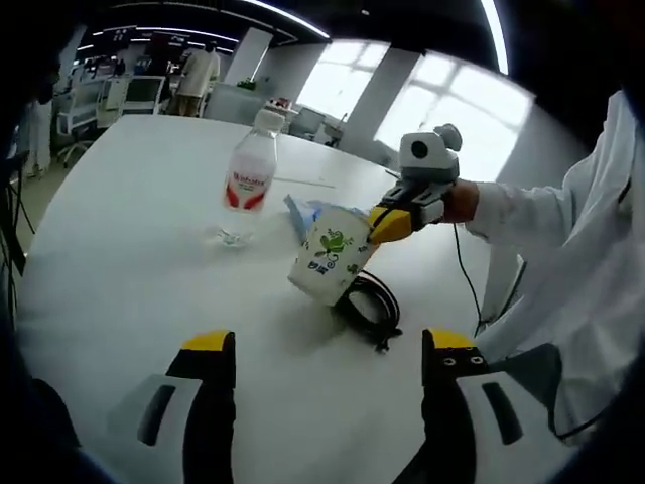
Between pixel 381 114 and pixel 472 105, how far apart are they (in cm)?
133.3

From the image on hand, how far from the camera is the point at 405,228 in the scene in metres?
0.21

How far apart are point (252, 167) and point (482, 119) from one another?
279.6cm

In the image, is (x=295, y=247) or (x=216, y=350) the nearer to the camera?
(x=216, y=350)

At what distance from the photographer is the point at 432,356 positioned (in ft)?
0.25

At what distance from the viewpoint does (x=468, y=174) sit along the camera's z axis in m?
2.00

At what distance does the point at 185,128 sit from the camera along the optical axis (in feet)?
1.78

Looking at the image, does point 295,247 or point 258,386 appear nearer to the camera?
point 258,386

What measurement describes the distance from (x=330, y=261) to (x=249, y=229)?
5.14 inches

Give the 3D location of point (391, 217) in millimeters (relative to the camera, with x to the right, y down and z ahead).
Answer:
(62, -23, 204)

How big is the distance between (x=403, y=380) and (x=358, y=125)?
10.993 ft

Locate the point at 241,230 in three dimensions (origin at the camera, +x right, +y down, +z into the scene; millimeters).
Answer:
(-112, -13, 255)

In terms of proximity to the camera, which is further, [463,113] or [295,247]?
[463,113]

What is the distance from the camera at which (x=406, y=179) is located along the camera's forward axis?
270mm

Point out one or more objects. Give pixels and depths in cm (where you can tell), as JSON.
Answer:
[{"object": "blue tissue packet", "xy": [299, 215], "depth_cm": 37.1}, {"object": "white paper cup", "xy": [330, 254], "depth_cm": 19.3}, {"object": "white table", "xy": [131, 252]}, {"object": "coiled black cable", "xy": [369, 298]}, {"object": "clear water bottle", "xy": [248, 182]}]

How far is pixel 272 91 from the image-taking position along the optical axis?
14.408 feet

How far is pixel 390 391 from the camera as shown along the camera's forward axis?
0.19 m

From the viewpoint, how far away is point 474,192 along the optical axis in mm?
257
